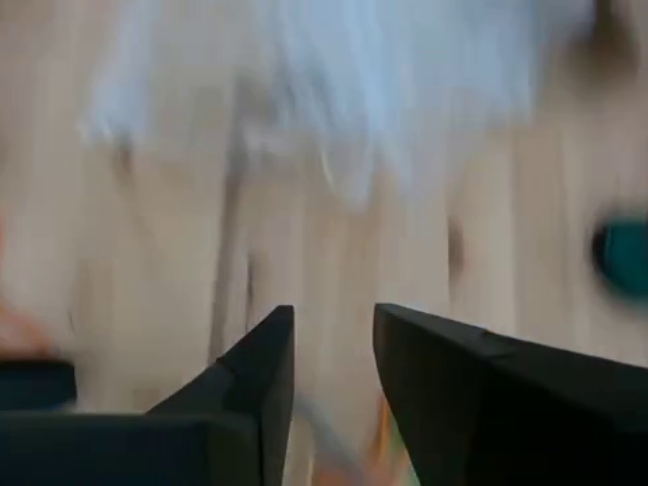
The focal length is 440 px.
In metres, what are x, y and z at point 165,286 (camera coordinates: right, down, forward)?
(-0.077, 0.021, 0.206)

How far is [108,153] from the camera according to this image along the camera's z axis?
20.9 cm

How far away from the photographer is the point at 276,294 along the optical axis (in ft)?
0.729

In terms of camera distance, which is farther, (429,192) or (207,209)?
(429,192)

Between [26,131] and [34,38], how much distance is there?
0.049 meters

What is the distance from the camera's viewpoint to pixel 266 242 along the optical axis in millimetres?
225

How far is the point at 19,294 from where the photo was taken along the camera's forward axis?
18.6cm

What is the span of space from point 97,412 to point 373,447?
134 millimetres

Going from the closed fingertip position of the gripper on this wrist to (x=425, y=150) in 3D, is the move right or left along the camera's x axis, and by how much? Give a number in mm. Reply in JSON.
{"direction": "right", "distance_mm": 57}

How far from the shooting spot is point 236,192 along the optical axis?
22.5cm

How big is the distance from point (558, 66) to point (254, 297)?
262mm

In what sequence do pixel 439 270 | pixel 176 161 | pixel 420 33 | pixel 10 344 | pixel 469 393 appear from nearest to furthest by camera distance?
pixel 469 393, pixel 10 344, pixel 176 161, pixel 439 270, pixel 420 33

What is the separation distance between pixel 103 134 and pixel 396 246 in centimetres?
16.4

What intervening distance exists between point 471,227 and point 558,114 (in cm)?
10.9

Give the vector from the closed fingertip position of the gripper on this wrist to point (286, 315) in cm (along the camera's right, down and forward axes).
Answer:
(-1.1, -0.3, -1.1)

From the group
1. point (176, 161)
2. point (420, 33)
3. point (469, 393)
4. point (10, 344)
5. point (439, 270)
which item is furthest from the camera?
point (420, 33)

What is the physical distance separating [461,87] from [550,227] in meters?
0.104

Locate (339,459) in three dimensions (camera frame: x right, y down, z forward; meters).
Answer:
(0.007, 0.107, 0.215)

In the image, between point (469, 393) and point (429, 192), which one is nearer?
point (469, 393)

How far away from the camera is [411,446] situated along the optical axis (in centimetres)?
8.4

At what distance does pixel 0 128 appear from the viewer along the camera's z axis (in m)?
0.195

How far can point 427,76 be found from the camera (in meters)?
0.271

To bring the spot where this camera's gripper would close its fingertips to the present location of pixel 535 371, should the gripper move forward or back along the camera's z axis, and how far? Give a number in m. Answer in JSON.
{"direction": "back", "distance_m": 0.052}

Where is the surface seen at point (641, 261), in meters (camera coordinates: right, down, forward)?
(0.183, 0.011, 0.263)

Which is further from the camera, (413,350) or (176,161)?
(176,161)

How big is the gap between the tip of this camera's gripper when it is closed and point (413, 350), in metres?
0.030

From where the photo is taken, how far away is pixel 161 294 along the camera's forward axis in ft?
0.673
